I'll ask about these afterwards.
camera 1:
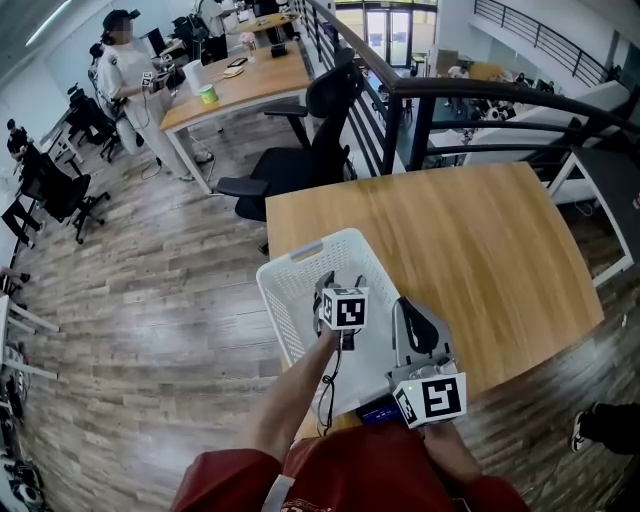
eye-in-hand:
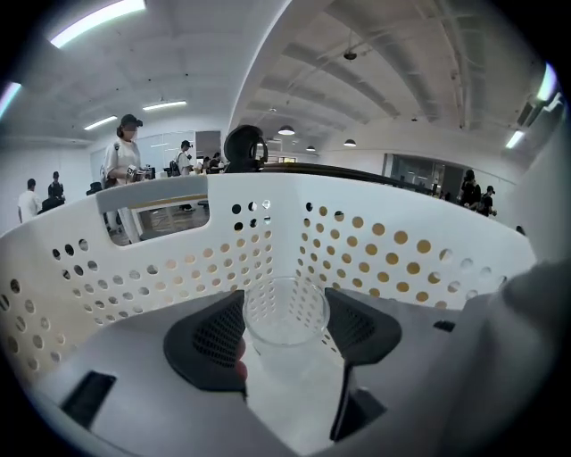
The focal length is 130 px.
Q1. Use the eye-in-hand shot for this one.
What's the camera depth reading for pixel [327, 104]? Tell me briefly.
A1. The camera's distance to pixel [327, 104] comes out to 405 centimetres.

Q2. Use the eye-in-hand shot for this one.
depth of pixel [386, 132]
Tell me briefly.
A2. In camera coordinates, pixel [386, 132] has a depth of 427 centimetres.

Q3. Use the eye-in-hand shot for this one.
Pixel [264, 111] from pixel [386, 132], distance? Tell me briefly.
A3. As the crow flies, pixel [264, 111] to pixel [386, 132] is 533 centimetres.

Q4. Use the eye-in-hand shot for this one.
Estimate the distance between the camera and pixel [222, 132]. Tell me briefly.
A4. Along the camera's viewing axis, pixel [222, 132] is 413 centimetres out.

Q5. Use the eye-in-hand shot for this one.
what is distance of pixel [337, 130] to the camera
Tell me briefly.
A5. The camera is separated from pixel [337, 130] by 590 centimetres.

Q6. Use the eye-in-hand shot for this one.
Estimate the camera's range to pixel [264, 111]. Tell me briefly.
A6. Pixel [264, 111] has a depth from the camera of 462 centimetres.

